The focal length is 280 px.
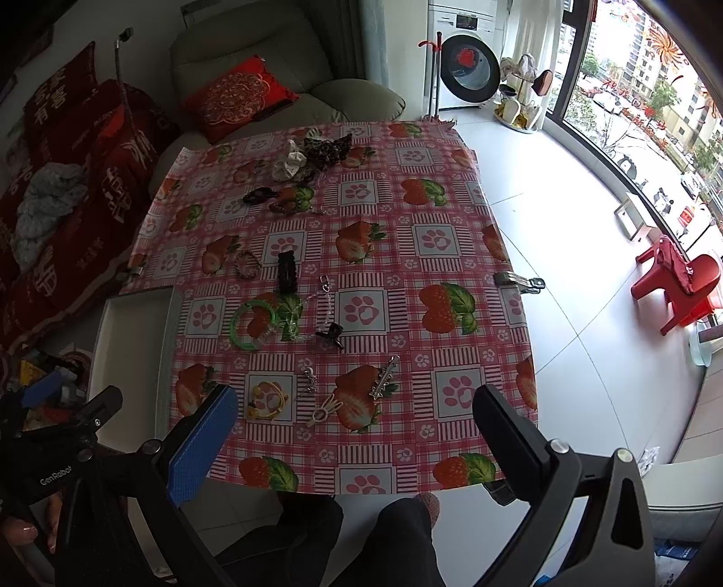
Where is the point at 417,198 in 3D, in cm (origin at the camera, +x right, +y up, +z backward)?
(11.7, 20.4, -48.0)

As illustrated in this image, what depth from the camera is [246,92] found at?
2.731 feet

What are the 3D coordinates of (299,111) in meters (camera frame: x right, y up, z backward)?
(-0.204, 0.735, -0.833)

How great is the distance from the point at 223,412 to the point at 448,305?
0.35 meters

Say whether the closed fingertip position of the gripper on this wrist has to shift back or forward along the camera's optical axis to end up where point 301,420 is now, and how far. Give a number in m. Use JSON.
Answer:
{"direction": "forward", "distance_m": 0.206}

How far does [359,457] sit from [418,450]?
0.07m

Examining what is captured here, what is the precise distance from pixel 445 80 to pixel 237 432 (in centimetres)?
202.5

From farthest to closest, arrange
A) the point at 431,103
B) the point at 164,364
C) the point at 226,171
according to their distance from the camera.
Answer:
the point at 431,103, the point at 226,171, the point at 164,364

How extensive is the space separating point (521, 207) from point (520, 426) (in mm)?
1481

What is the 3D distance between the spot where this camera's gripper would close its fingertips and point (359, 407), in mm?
225

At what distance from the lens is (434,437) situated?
314mm

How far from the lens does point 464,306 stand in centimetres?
38.4

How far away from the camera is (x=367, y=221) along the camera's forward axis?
0.46m

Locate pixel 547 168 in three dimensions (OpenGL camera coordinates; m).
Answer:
(1.267, 0.917, -1.324)

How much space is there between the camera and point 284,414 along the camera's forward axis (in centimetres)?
33.9

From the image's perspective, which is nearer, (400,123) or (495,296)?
(495,296)

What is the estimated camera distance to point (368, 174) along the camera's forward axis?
51.4cm

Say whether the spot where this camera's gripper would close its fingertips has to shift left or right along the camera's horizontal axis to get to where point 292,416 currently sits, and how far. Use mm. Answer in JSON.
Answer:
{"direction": "left", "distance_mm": 81}

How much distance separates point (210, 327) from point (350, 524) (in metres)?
0.78

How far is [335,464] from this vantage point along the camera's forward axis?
30.8 centimetres

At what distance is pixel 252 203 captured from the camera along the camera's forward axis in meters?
0.51

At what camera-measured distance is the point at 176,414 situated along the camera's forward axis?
34.2 cm

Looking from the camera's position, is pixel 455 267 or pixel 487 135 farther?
pixel 487 135

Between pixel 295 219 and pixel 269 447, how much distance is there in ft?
1.24

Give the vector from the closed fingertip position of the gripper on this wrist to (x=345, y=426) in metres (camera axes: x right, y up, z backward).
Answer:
(-0.011, -0.112, -0.198)

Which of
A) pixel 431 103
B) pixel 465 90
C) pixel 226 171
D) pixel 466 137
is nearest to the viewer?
pixel 226 171
